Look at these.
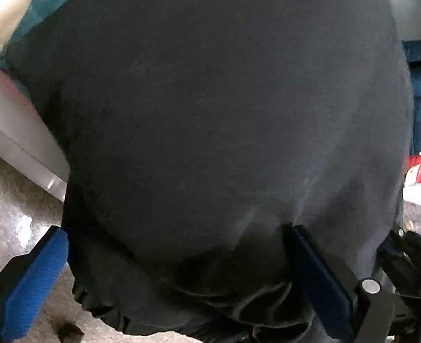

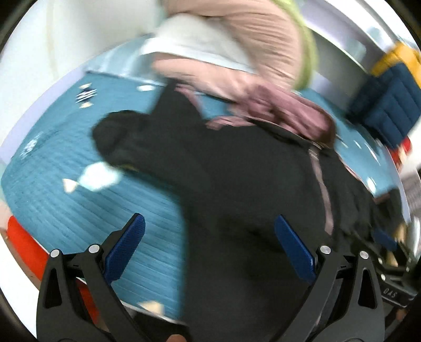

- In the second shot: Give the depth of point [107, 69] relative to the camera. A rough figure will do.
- 16 inches
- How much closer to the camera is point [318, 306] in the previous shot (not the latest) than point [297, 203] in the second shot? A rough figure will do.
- 6 inches
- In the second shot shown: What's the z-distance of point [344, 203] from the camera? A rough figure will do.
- 12 inches
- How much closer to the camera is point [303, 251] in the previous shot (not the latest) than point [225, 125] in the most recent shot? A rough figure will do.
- 9 inches
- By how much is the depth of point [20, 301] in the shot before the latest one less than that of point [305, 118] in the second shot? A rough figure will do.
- 11 inches
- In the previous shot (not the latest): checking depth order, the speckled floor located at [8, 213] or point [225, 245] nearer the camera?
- point [225, 245]
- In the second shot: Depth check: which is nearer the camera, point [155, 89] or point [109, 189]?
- point [109, 189]
